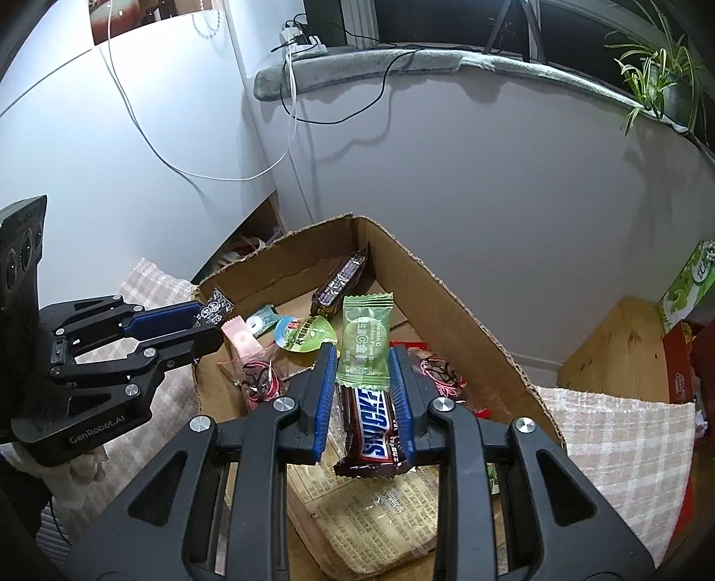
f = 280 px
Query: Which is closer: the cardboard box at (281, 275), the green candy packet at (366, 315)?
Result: The green candy packet.
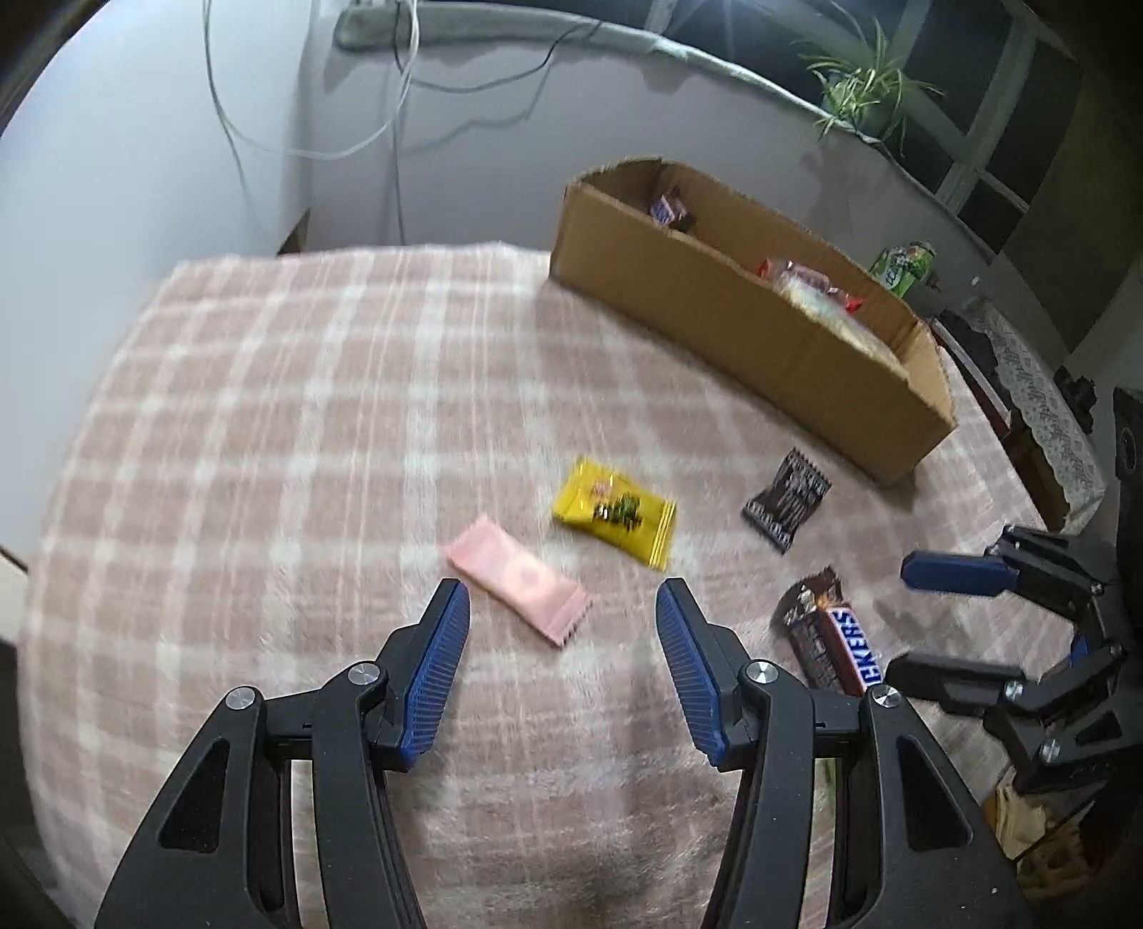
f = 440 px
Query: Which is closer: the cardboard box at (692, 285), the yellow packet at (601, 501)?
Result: The yellow packet.
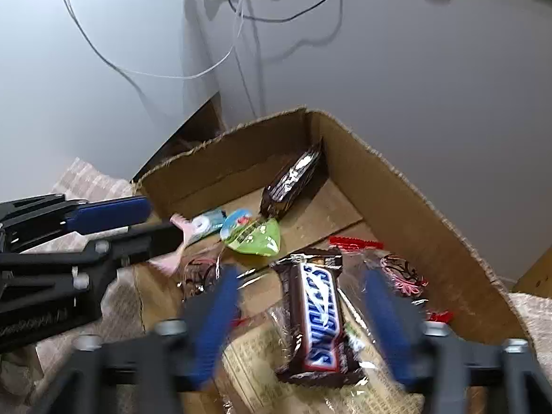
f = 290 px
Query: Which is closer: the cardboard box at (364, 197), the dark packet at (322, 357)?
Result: The dark packet.
